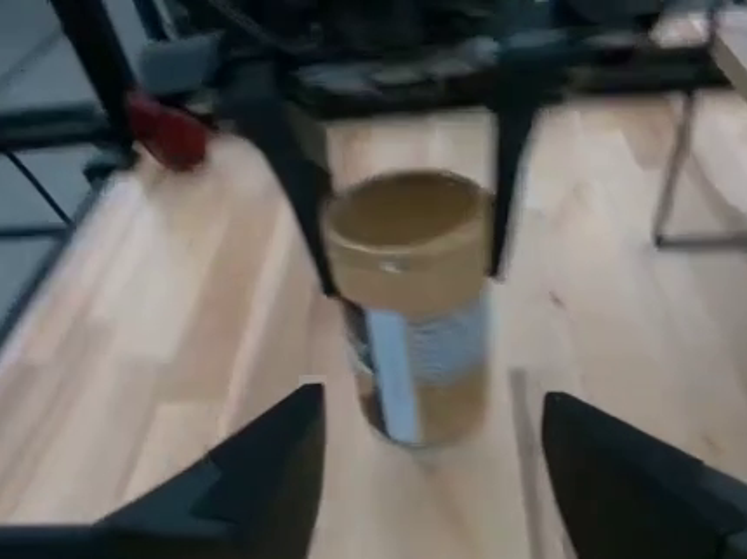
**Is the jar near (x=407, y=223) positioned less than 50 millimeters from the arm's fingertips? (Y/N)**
N

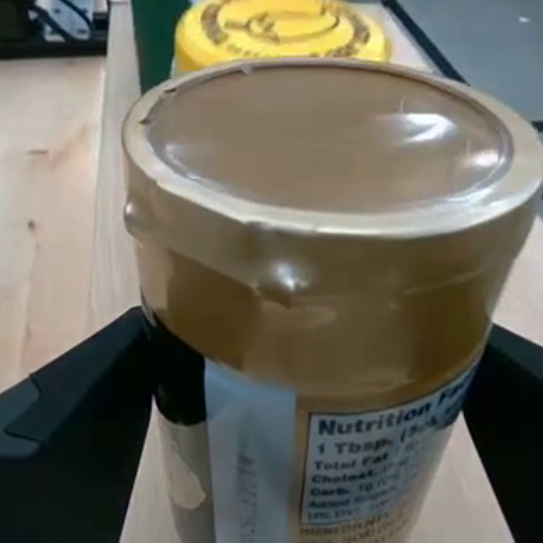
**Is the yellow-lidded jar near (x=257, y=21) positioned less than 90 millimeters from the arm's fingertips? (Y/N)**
Y

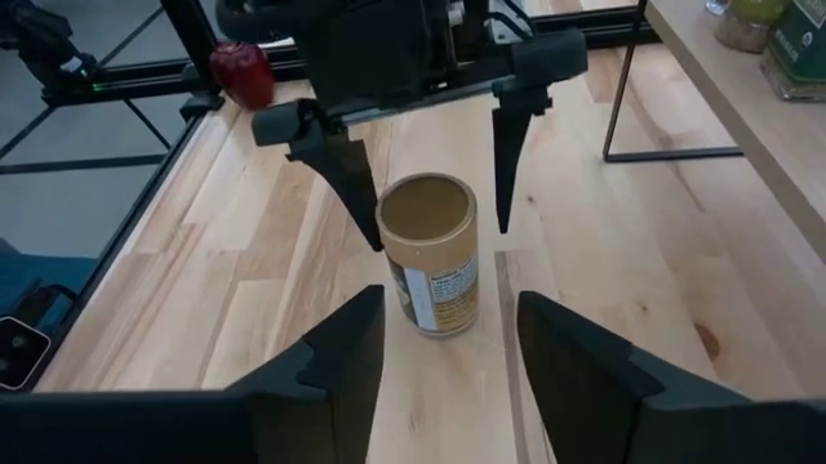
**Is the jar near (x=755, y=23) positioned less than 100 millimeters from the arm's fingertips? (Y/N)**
N

